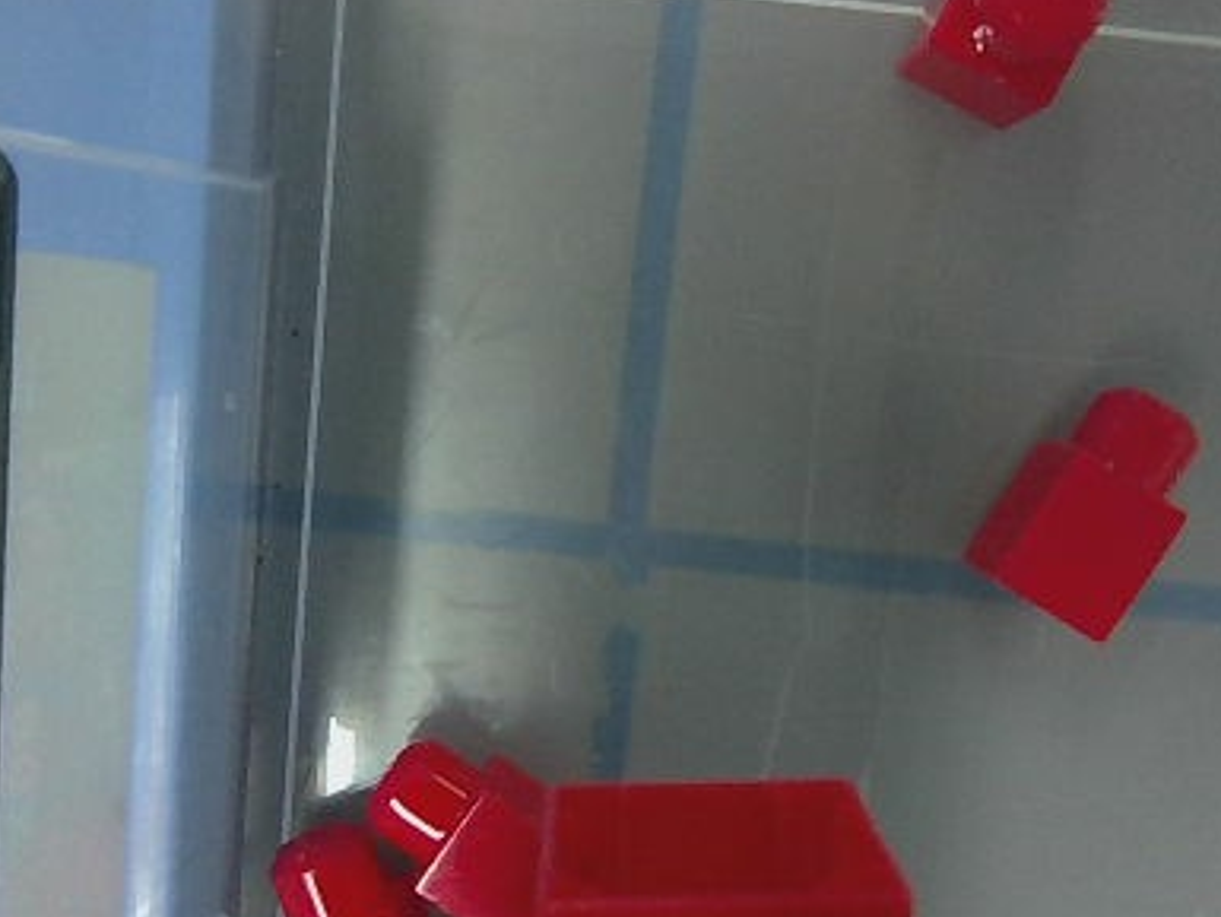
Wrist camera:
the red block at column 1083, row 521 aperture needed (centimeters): 3.9
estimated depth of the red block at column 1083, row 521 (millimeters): 337
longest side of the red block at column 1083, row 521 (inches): 2.2
